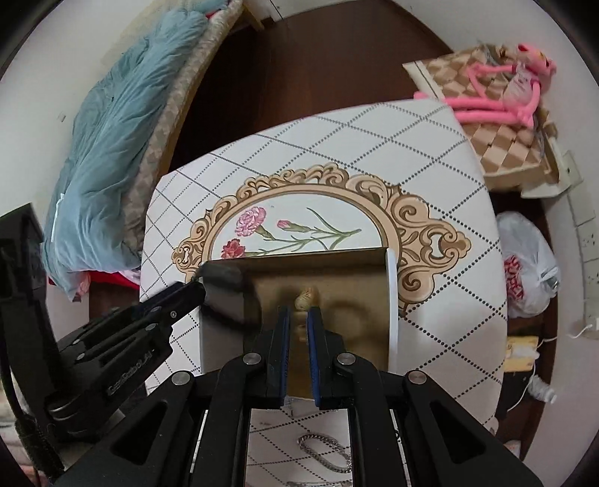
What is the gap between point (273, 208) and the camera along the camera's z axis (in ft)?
0.932

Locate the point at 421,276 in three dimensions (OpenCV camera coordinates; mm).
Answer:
(122, 22, 203)

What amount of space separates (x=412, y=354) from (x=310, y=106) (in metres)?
1.000

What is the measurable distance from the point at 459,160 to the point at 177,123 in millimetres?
759

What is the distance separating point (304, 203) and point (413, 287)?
0.503 feet

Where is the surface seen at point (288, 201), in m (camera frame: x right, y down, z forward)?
(-0.011, -0.064, 0.277)

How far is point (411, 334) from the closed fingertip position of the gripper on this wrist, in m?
0.136

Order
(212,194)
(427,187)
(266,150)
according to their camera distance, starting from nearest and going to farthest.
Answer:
(427,187) < (266,150) < (212,194)

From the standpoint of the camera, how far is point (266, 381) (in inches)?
2.77

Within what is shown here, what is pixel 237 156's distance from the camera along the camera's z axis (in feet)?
1.079

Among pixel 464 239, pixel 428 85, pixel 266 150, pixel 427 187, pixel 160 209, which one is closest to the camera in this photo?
pixel 464 239

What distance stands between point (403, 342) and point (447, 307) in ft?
0.182

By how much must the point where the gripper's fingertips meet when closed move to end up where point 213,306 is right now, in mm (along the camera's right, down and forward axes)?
(-89, 17, 97)

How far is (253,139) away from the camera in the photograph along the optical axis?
1.059 feet

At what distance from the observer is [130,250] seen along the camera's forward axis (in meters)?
0.442

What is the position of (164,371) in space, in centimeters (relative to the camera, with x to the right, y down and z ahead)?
(-23.1, 20.3, 31.5)

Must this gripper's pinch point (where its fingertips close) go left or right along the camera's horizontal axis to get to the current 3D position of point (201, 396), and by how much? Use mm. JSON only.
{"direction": "left", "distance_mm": 33}

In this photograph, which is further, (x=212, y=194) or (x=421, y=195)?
(x=212, y=194)

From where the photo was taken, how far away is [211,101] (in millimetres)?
1172

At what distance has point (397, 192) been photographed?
0.744ft

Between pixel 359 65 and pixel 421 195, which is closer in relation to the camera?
pixel 421 195

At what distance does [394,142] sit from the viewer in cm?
23.6

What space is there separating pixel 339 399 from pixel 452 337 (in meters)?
0.183

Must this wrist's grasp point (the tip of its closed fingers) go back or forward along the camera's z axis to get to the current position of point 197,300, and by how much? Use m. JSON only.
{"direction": "forward", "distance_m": 0.026}

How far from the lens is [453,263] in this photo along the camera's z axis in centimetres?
19.2
